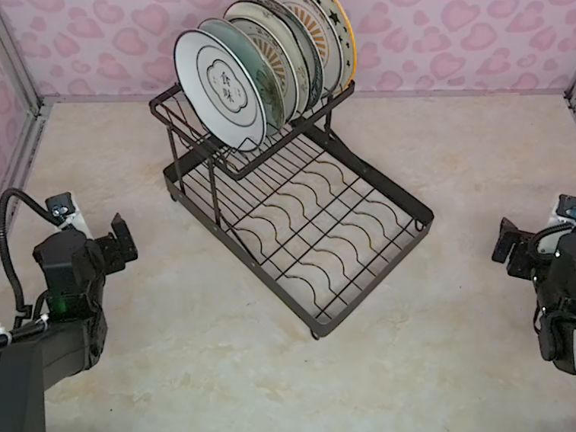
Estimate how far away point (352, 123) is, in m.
1.189
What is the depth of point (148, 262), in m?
0.983
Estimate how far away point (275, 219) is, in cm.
102.9
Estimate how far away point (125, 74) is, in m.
1.219
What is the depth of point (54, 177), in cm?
111.3
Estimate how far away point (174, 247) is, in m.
0.999
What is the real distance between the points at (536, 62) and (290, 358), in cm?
80.0
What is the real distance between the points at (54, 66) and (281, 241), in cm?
62.4
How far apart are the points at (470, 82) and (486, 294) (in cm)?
50.1
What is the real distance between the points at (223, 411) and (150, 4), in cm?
72.7
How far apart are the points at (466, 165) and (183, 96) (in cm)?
57.7
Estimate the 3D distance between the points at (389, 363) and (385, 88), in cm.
60.2
